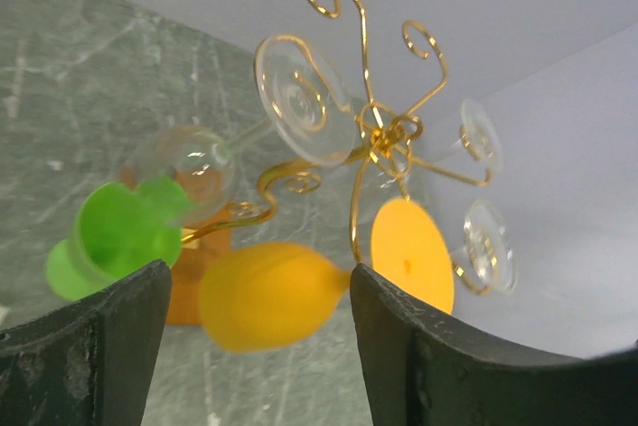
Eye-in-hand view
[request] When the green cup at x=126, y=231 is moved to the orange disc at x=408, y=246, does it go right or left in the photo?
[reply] Right
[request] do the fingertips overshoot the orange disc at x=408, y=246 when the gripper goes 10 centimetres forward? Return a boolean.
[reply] True
